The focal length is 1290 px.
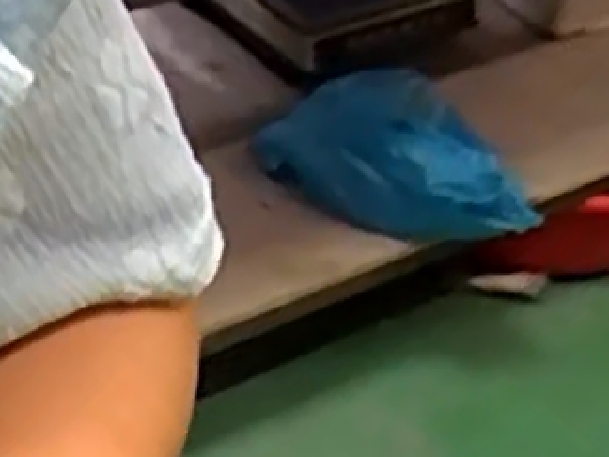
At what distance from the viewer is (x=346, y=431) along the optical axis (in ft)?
4.34

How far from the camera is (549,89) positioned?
1542 millimetres

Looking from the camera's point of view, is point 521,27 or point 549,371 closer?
point 549,371

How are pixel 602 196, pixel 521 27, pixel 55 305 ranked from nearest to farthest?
pixel 55 305, pixel 602 196, pixel 521 27

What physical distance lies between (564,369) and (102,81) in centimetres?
125.6

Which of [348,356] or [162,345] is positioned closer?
[162,345]

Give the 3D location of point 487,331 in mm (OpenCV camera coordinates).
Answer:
(214, 121, 1523)

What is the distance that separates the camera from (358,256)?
128.0 centimetres

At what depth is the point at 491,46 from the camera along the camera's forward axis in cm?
161.0

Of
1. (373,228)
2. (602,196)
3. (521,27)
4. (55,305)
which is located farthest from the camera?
(521,27)

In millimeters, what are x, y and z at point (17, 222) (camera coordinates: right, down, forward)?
(-72, -1, 320)

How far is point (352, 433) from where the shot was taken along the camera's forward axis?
1.32 m

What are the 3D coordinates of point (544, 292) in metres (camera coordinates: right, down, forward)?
(0.284, 0.077, 1.553)

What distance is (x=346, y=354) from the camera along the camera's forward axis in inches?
57.20

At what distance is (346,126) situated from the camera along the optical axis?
1.32 metres

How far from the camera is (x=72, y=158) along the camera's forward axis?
321 millimetres

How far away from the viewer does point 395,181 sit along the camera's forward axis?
50.24 inches

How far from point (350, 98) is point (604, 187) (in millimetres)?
328

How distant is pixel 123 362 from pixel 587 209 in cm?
114.7

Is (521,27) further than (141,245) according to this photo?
Yes

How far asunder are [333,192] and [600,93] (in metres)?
0.40

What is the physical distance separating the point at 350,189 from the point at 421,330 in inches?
10.58

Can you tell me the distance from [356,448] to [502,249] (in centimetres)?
29.2
